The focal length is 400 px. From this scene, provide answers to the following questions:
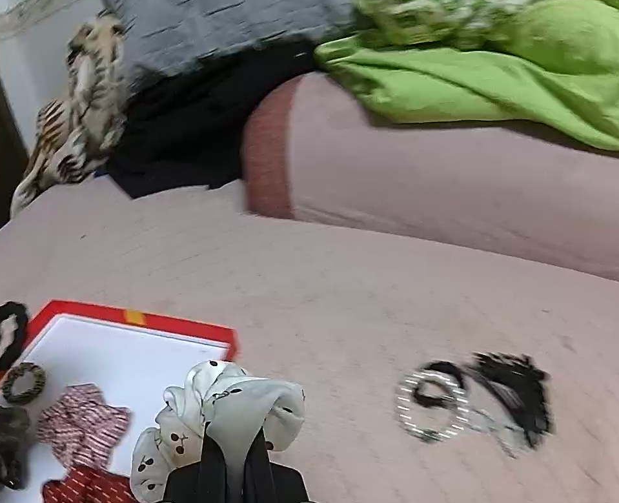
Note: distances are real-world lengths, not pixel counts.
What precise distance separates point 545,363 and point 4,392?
23.68 inches

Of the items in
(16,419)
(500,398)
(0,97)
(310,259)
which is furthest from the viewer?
(0,97)

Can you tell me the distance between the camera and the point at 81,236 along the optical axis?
2.005 ft

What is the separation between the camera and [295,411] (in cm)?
12.6

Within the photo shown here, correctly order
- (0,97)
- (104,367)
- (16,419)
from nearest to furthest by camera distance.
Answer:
1. (16,419)
2. (104,367)
3. (0,97)

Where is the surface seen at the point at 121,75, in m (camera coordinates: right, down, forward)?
(-0.361, -0.385, 0.705)

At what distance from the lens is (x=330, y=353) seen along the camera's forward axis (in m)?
0.392

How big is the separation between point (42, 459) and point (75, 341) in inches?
6.40

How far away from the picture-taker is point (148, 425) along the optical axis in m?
0.310

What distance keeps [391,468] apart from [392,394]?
2.97 inches

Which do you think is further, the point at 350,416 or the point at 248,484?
the point at 350,416

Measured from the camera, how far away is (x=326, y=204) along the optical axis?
624mm

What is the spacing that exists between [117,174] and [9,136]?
1.974 ft

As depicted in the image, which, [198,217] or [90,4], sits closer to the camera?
[198,217]

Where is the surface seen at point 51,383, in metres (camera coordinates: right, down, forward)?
(-0.275, 0.135, 0.343)

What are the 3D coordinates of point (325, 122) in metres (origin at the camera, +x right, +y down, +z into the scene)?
(0.031, -0.200, 0.594)

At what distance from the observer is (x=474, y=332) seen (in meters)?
0.409

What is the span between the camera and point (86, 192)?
2.437 ft

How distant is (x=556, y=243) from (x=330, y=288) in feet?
1.200

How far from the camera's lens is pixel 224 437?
0.333 ft

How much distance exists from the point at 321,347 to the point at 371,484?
6.12 inches

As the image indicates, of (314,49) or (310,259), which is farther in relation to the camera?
(314,49)

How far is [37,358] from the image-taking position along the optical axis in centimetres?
37.4
